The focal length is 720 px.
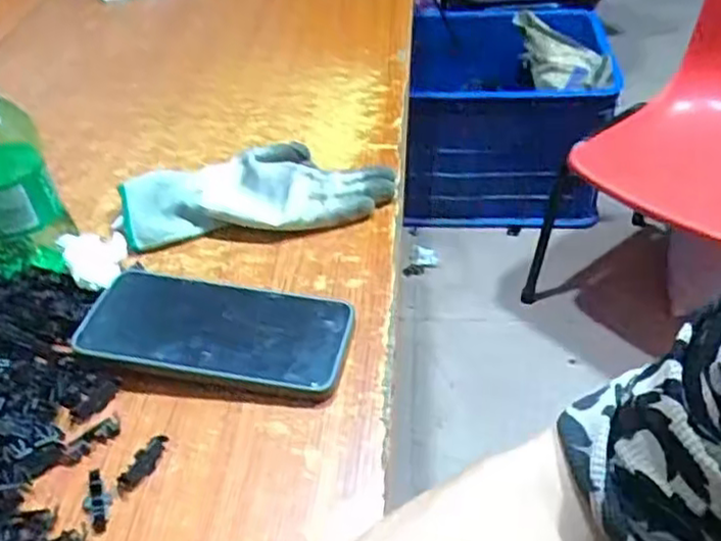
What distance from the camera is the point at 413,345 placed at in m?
1.271

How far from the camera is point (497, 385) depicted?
1264 mm

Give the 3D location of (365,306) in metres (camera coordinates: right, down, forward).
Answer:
(0.003, 0.024, 0.479)

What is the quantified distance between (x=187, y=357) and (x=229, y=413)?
4.4 cm

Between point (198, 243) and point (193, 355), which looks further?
point (198, 243)

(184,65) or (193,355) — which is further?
(184,65)

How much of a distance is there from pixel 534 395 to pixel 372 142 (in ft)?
2.468

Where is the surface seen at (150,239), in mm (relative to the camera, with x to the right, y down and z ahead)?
(-158, -23, 539)

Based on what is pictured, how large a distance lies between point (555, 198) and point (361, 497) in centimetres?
125.4

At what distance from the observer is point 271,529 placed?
0.361 metres

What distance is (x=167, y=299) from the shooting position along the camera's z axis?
0.469m

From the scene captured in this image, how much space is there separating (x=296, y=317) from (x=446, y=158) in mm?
1125

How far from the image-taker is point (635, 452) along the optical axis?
0.298 metres

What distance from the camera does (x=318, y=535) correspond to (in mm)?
356

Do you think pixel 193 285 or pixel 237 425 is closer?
pixel 237 425

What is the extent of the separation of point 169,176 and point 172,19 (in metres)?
0.341

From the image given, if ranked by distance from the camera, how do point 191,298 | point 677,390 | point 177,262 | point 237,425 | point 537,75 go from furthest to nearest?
1. point 537,75
2. point 177,262
3. point 191,298
4. point 237,425
5. point 677,390

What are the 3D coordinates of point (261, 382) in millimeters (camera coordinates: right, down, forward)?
(-58, 66, 420)

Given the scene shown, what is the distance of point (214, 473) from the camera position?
1.267ft

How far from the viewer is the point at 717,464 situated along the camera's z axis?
266 millimetres

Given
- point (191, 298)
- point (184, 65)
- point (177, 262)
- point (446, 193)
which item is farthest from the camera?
point (446, 193)

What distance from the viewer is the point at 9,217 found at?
18.97 inches

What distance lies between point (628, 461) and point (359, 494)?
137 mm
